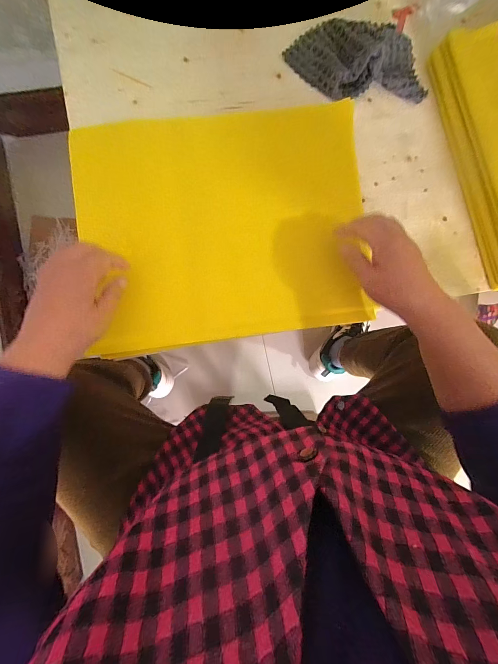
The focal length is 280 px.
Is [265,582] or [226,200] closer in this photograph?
[265,582]

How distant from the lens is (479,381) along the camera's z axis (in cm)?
26.0

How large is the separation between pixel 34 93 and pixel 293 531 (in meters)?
1.037

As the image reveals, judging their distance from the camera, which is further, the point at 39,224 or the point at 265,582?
the point at 39,224

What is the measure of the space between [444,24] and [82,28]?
1.745 ft

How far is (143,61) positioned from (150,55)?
0.046 ft

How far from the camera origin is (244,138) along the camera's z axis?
1.195ft

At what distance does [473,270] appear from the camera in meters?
0.430

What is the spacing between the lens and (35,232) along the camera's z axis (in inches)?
30.75

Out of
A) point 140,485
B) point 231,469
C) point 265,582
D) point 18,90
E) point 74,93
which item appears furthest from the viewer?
point 18,90

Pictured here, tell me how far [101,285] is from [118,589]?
238mm

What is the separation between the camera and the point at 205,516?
191mm

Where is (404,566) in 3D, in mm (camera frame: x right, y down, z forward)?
(87, 130, 157)

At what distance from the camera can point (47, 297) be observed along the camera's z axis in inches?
10.37

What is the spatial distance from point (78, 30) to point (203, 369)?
2.177 feet

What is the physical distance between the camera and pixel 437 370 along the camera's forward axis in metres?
0.291

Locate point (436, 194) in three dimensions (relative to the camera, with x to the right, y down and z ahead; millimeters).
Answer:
(283, -209, 429)

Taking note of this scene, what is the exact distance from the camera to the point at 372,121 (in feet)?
1.395

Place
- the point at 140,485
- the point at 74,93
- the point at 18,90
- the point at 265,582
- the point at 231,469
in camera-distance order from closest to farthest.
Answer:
the point at 265,582 < the point at 231,469 < the point at 140,485 < the point at 74,93 < the point at 18,90

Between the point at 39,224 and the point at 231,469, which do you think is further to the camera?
the point at 39,224

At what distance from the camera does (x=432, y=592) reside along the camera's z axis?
0.145 metres

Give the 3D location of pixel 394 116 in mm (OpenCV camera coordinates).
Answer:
(220, -326, 428)

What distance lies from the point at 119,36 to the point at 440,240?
21.85 inches
